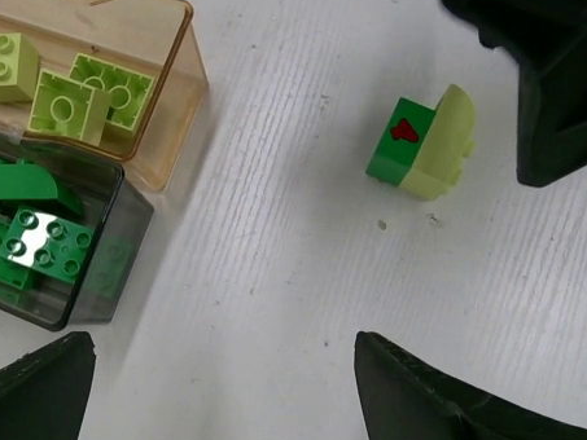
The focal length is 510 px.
(1) If someone wants to set a spoon beside the pale yellow-green lego at (436, 170) on the side opposite the gripper, which side, left or right, in the camera's view should they use?
Solution: Right
(2) If the goal is to get the pale yellow-green lego at (436, 170) farther from the photo's vertical midline, should I tap its left or right side?
Solution: Left
